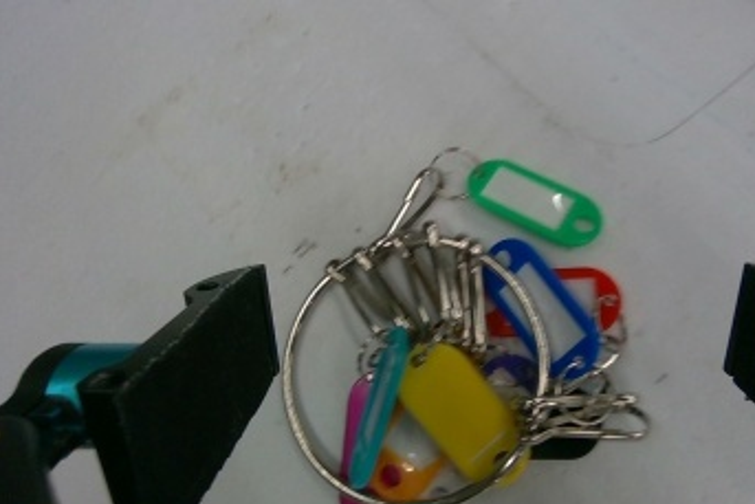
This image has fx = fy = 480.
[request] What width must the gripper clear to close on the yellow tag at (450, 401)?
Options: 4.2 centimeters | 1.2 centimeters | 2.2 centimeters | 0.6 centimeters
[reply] 2.2 centimeters
